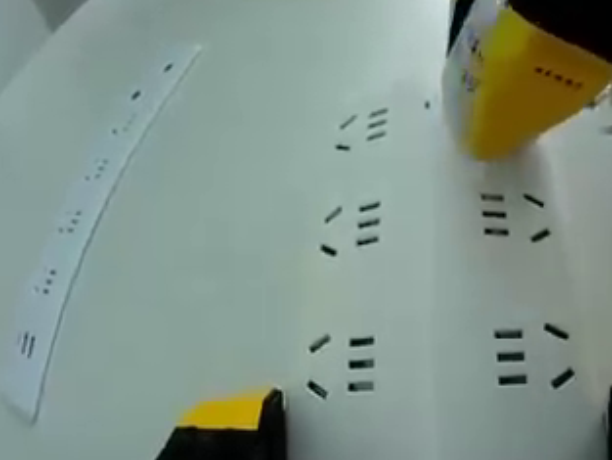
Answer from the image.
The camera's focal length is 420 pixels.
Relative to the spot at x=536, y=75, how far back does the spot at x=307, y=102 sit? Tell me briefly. by 14.5cm
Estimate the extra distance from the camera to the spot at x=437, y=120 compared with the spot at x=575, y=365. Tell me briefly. 6.3cm.
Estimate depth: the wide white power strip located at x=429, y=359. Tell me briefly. Its depth is about 9.5cm.
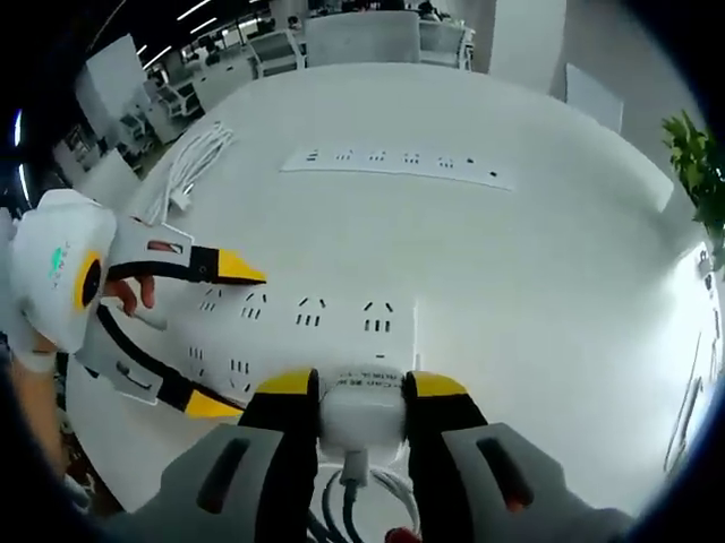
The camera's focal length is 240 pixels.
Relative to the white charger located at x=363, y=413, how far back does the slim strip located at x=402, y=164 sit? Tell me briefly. by 18.1cm
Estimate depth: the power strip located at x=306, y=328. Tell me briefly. Its depth is about 15.2cm.
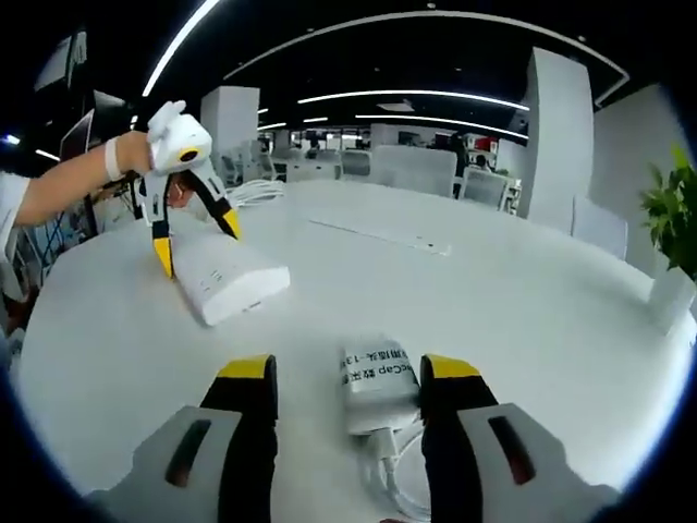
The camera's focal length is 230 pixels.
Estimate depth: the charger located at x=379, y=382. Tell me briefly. Its depth is about 9.1cm.
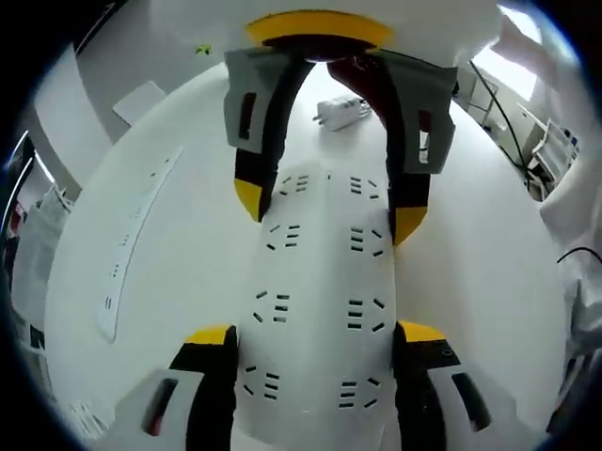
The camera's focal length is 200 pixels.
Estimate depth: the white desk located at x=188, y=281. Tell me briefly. Its depth is about 14.3cm.
